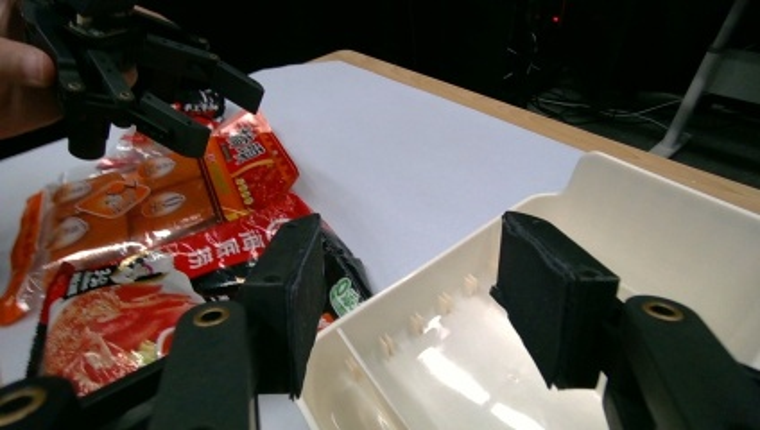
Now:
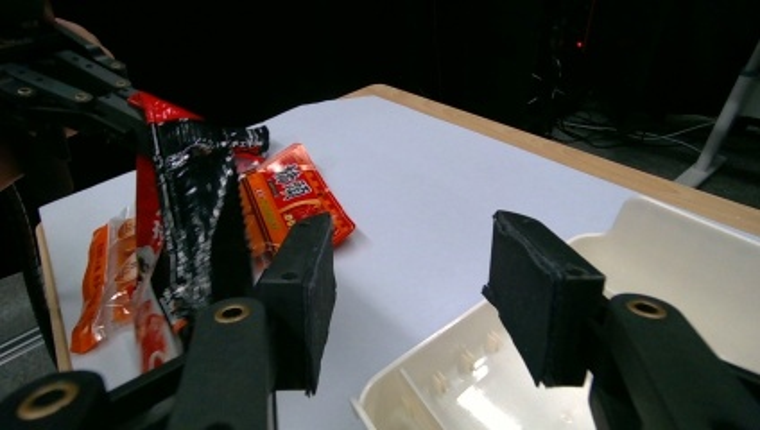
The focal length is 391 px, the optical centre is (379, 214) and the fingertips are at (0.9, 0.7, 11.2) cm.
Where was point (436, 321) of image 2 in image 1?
[379, 278]
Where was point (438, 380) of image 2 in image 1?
[384, 343]
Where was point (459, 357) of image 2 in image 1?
[408, 319]
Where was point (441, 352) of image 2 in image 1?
[387, 313]
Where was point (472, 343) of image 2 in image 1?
[421, 304]
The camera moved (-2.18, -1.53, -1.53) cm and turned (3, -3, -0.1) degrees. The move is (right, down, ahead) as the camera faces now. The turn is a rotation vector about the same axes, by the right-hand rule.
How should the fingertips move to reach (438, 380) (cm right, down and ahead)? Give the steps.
In image 1: (384, 343)
Lens distortion: small
With the camera's turn undone = (384, 343) rotated by (-3, 3, 0.1) degrees = (405, 366)
Shift in x = 405 - 438 = -33 px
Pixels from centre = 405 - 379 = 26 px
Depth = (focal length × move right - pixels from centre × move ahead) / shift = (391 × (-2.18) - 26 × (-1.53)) / (-33) = (-852.38 - (-39.78)) / (-33) = -812.6 / (-33) = 24.6 cm
Right of the camera = (x - centre x) × depth / focal length = (438 - 379) × 24.6 / 391 = 3.7 cm
Down from the camera = (y - centre y) × depth / focal length = (380 - 214) × 24.6 / 391 = 10.4 cm
Offset = (right, down, depth) - fingertips = (3.7, 10.4, 24.6) - (0.9, 0.7, 11.2) = (2.8, 9.7, 13.4) cm
Is that point where the fingertips would close? no
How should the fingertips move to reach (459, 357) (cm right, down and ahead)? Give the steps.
In image 1: (408, 319)
Lens distortion: small
With the camera's turn undone = (408, 319) rotated by (-3, 3, 0.1) degrees = (429, 342)
Shift in x = 429 - 459 = -30 px
Pixels from centre = 429 - 379 = 50 px
Depth = (focal length × move right - pixels from centre × move ahead) / shift = (391 × (-2.18) - 50 × (-1.53)) / (-30) = (-852.38 - (-76.5)) / (-30) = -775.88 / (-30) = 25.9 cm
Right of the camera = (x - centre x) × depth / focal length = (459 - 379) × 25.9 / 391 = 5.3 cm
Down from the camera = (y - centre y) × depth / focal length = (357 - 214) × 25.9 / 391 = 9.5 cm
Offset = (right, down, depth) - fingertips = (5.3, 9.5, 25.9) - (0.9, 0.7, 11.2) = (4.4, 8.8, 14.7) cm
Is that point where the fingertips would close? no
